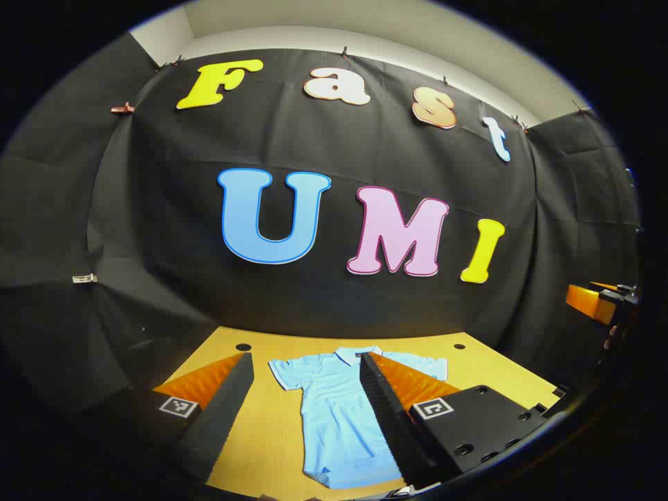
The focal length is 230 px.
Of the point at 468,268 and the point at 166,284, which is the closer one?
the point at 166,284

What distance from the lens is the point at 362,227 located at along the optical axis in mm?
694

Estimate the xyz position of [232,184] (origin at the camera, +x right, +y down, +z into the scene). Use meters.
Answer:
(-0.303, -0.232, 0.609)

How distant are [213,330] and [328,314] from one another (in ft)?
1.503

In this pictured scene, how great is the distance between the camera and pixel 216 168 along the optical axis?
1.948ft

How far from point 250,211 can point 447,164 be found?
0.706 meters

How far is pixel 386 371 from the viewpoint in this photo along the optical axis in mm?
118

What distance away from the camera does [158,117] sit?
0.504 m

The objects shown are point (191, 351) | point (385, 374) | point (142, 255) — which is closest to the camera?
point (385, 374)

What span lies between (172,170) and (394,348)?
1084 millimetres

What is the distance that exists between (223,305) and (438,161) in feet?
3.171

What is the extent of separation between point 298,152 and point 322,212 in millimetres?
232

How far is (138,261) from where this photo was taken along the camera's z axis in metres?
0.550

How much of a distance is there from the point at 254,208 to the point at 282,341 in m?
0.538

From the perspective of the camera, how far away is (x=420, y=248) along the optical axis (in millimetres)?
735

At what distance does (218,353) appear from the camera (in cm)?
57.7

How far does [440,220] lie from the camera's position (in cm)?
72.7

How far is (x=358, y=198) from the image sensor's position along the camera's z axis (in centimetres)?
68.0

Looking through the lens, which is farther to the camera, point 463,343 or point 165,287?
point 463,343

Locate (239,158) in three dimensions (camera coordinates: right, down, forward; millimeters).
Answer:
(-286, -326, 603)

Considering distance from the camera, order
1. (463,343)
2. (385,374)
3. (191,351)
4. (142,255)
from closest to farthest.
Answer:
(385,374)
(142,255)
(191,351)
(463,343)

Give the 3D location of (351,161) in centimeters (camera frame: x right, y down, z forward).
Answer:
(5.8, -32.0, 66.1)

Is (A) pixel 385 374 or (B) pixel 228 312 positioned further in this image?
(B) pixel 228 312
